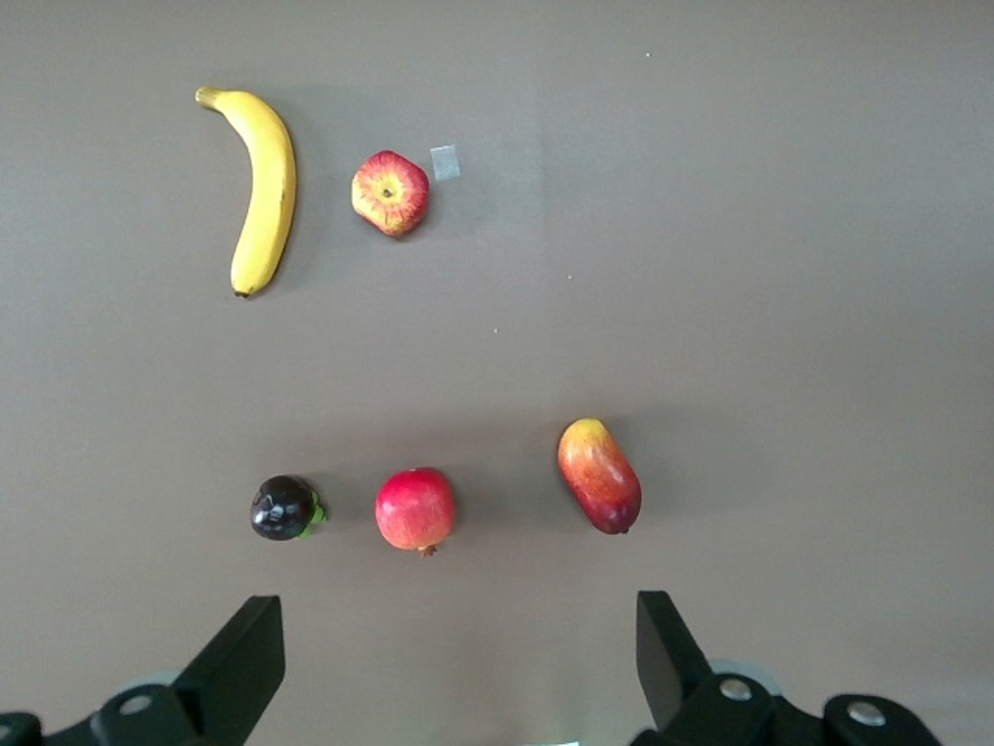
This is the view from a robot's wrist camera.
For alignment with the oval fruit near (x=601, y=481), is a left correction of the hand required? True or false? False.
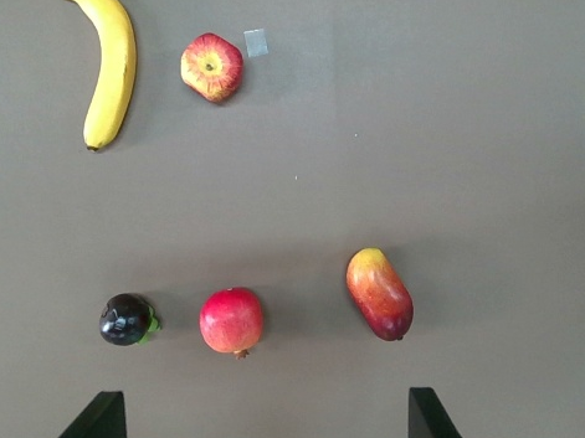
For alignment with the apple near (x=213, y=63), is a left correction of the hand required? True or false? True.
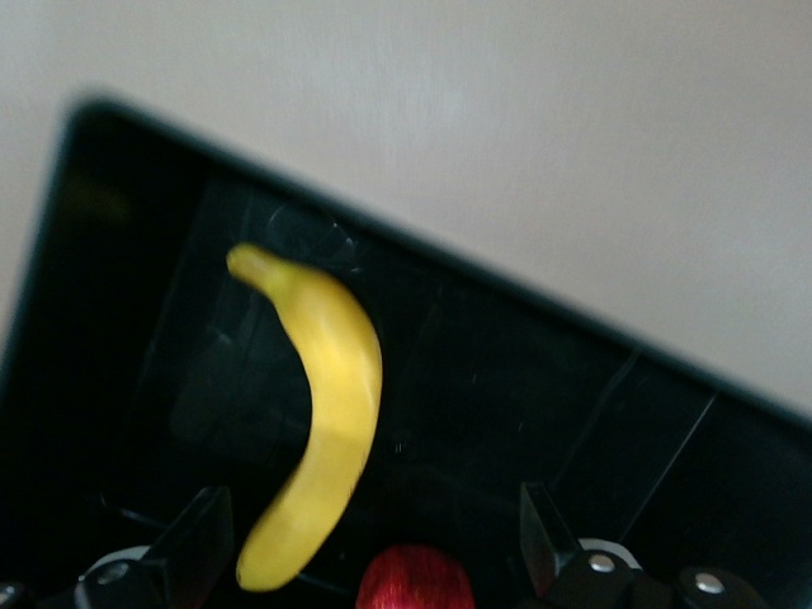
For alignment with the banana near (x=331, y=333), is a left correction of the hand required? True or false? True.
